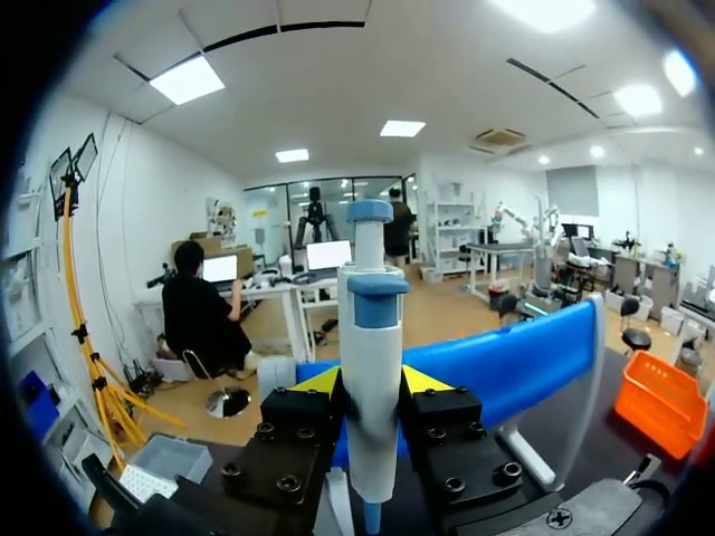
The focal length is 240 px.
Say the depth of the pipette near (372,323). 0.09 m
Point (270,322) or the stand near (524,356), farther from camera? point (270,322)
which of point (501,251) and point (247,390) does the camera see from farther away point (501,251)
